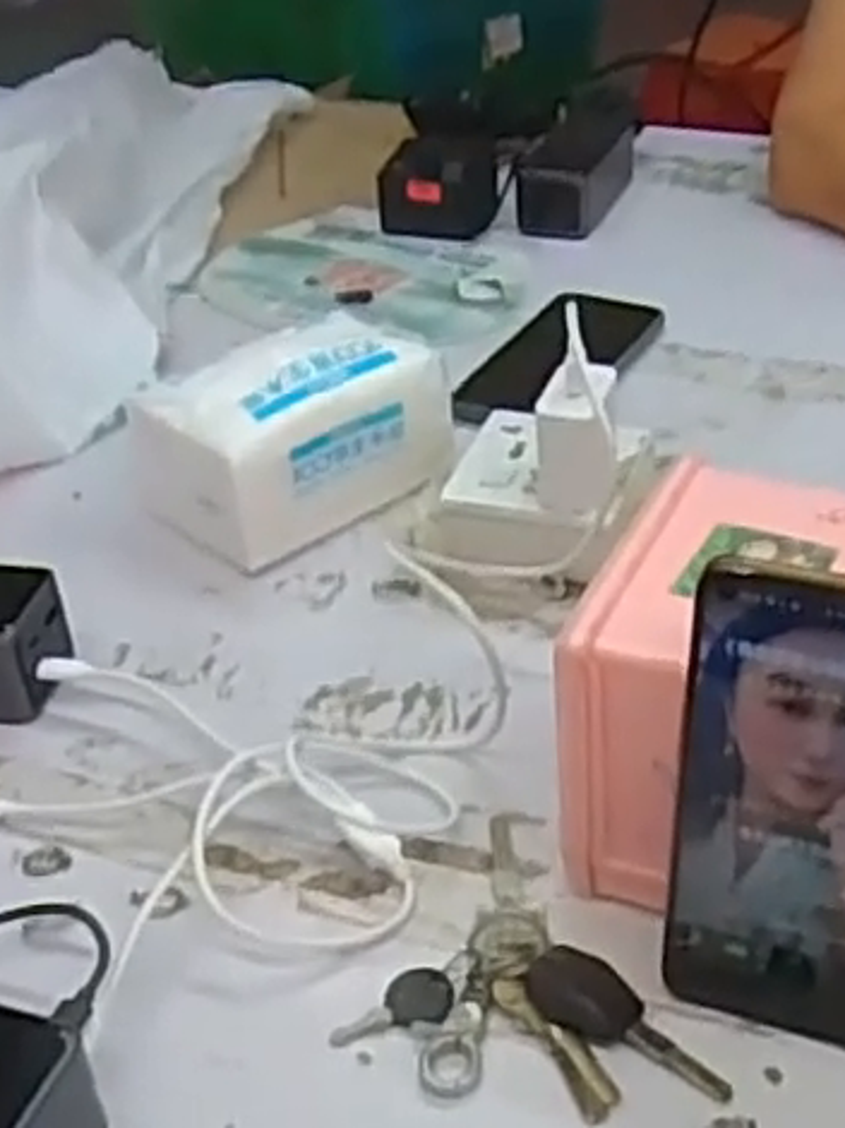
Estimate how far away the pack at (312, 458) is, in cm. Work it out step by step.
Edges: (148, 507), (443, 368)
True size: about 17.0 cm
Apparent size = sqrt((443 - 148)^2 + (507 - 368)^2) = 326 px
Focal length: about 1460 px
Distance = focal length * true size / apparent size = 1460 * 17.0 / 326 = 76.1 cm
